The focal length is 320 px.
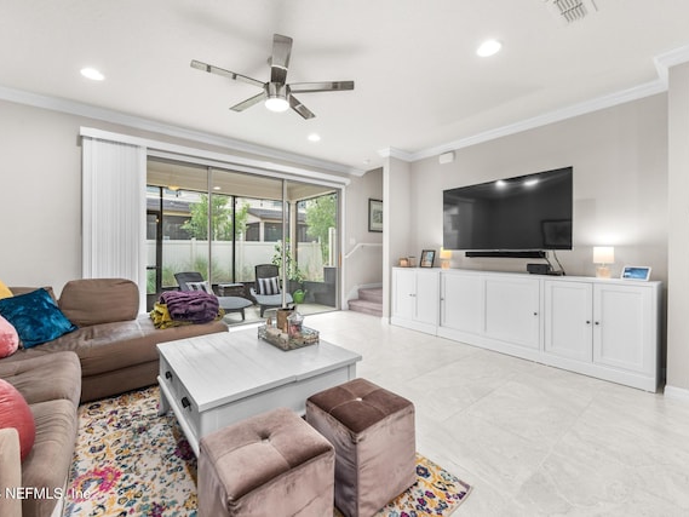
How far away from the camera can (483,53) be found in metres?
2.46

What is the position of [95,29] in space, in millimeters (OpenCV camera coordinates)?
(-1741, -1597, 2201)

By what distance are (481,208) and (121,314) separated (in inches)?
161

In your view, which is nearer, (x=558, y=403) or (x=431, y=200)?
(x=558, y=403)

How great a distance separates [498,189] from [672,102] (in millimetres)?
1547

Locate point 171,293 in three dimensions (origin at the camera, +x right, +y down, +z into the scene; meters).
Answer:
(-1.66, 0.34, 3.02)

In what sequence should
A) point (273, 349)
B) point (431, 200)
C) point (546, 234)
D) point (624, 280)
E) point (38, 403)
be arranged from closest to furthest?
point (38, 403), point (273, 349), point (624, 280), point (546, 234), point (431, 200)

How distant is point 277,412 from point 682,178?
3.24 meters

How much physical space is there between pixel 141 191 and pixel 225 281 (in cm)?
157

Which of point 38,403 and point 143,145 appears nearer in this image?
point 38,403

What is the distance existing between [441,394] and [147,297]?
361cm

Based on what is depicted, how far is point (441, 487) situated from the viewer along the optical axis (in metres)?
1.51

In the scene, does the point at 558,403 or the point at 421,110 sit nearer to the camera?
the point at 558,403

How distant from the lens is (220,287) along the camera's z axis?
15.0 ft

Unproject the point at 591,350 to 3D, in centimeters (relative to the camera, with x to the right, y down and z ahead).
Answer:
(222, 83, 285)

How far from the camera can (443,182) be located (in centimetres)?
468

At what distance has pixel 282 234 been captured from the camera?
5197 mm

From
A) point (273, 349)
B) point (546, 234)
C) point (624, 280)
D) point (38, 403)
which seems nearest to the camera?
point (38, 403)

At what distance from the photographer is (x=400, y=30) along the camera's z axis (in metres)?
2.21

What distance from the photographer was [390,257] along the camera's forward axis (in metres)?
4.85

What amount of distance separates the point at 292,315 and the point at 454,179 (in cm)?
339

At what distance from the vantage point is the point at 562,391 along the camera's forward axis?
2.54m

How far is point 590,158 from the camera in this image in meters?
3.29
